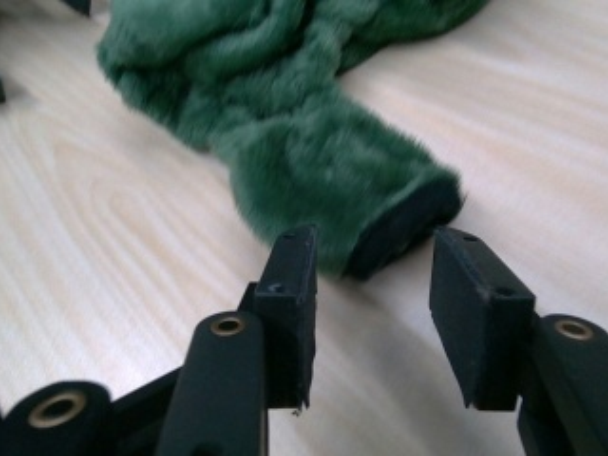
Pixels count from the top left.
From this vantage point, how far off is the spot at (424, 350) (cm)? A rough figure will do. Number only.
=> 12
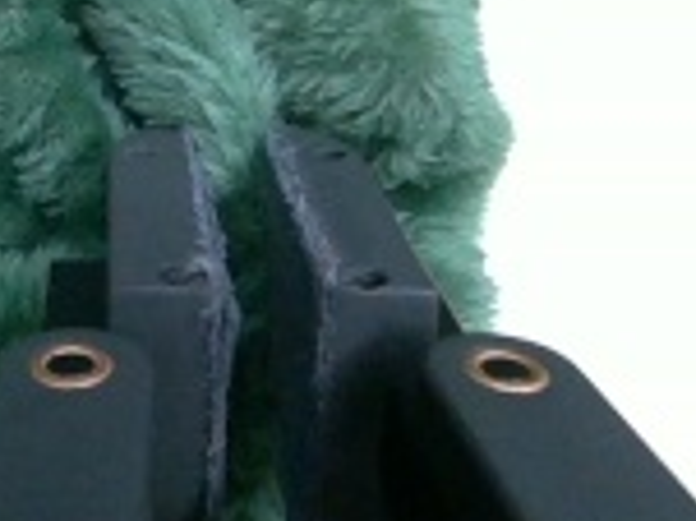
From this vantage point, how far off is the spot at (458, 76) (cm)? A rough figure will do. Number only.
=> 10
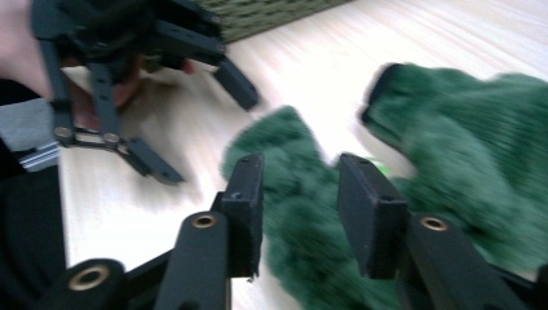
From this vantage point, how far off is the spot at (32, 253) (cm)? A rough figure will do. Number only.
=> 25
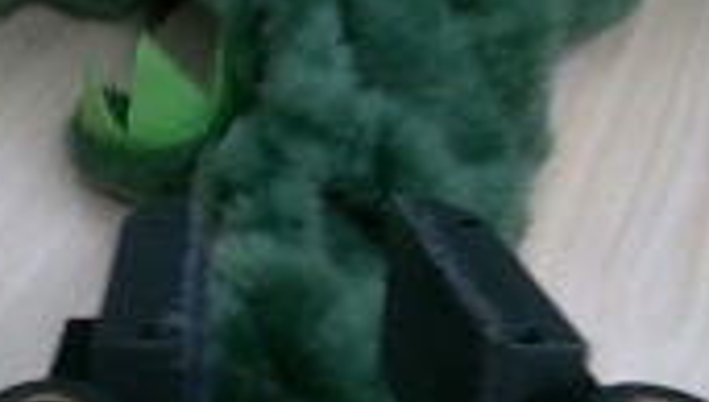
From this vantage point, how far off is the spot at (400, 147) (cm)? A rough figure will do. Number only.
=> 16
